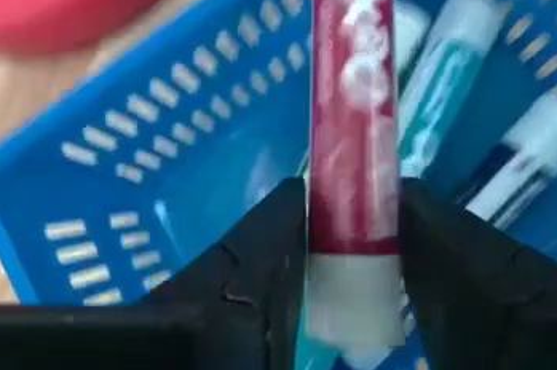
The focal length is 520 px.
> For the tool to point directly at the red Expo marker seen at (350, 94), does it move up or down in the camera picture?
Up.
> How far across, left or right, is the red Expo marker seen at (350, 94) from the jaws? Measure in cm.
0.2 cm to the left.
